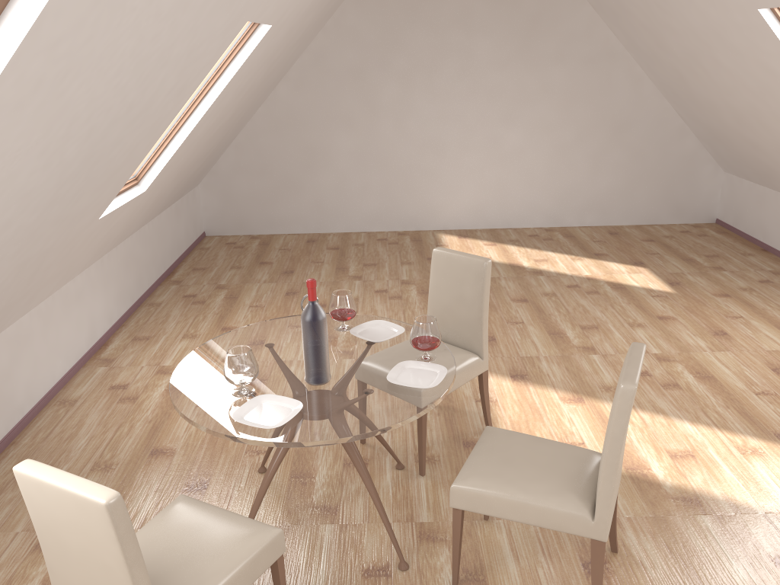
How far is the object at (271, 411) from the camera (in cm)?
249.7
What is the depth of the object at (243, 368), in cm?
264.8
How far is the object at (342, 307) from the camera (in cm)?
323.0
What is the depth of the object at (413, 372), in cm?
274.6
